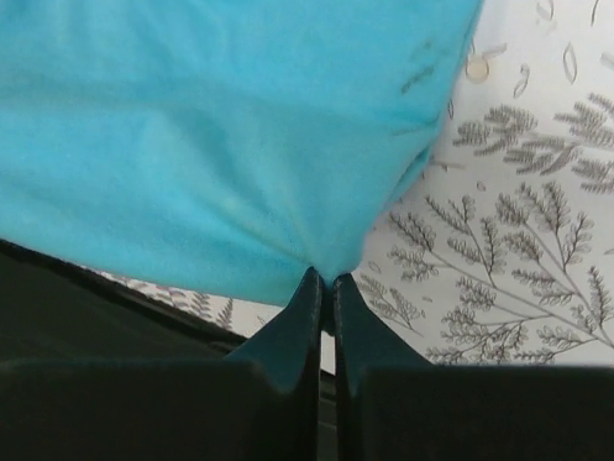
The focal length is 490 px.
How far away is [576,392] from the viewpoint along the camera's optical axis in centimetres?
3.2

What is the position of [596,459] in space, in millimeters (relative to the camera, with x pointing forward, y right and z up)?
(29, 18, -14)

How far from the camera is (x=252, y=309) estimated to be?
0.28m

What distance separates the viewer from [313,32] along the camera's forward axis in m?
0.20

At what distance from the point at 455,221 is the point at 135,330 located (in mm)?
216

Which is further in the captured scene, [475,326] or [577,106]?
[475,326]

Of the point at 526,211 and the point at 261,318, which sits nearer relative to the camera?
the point at 526,211

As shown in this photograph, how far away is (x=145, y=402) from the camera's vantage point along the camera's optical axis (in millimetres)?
33

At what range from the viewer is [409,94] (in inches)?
7.71

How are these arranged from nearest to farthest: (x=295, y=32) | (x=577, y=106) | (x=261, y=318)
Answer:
(x=577, y=106)
(x=295, y=32)
(x=261, y=318)

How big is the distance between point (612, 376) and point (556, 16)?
185 mm

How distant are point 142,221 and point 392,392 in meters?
0.16

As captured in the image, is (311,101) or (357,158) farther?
(311,101)

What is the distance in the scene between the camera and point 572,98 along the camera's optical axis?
182 mm

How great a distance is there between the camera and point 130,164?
7.44 inches

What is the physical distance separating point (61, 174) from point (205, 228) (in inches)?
2.71

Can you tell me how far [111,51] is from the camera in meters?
0.23

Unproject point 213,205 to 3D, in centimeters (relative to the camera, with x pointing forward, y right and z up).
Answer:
(17.3, -3.3, 0.9)

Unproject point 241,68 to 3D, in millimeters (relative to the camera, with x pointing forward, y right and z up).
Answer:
(214, -29, 71)

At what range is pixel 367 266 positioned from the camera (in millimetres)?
239

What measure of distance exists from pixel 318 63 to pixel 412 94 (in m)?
0.04

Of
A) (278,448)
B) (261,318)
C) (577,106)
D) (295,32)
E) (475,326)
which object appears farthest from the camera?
(261,318)
